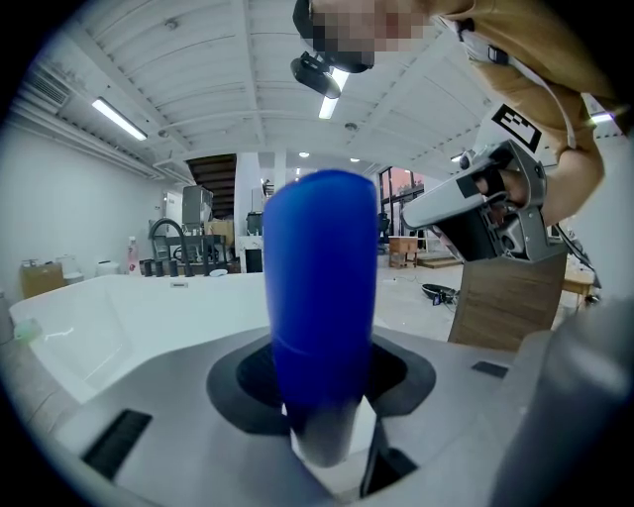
### Distance of the blue bottle at x=323, y=298 from the lens? Measure in centimeters. Answer in JSON.
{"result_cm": 7}

### camera distance: the surface at x=437, y=206 less than the surface at x=321, y=150? Answer in JSON.
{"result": true}

### Determine the additional camera distance of the surface at x=225, y=191 over the surface at x=329, y=351. Measure in centimeters. Answer in JSON.
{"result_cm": 343}

### Looking at this photo, what's the depth of the surface at x=207, y=171? Measure in centimeters. Answer in JSON.
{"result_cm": 285}

### How long would a straight line from the blue bottle at x=323, y=298 to the surface at x=437, y=206 be? Measure in centimeters. Answer in JSON.
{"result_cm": 13}

